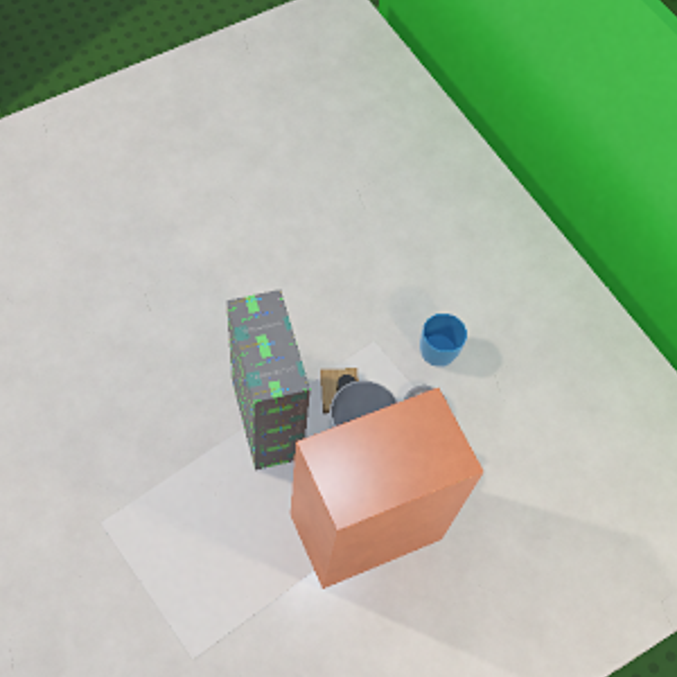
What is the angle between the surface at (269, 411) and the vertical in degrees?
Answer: 0
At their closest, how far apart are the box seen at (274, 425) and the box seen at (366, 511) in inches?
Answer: 2.5
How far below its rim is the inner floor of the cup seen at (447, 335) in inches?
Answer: 2.0
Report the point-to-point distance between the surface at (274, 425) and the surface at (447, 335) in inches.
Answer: 13.5
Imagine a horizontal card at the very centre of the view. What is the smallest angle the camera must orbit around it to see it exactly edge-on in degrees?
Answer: 62
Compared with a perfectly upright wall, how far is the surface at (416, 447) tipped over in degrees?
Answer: 90
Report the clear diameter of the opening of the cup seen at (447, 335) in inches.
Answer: 2.2
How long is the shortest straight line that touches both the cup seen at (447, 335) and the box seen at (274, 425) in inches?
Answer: 7.8
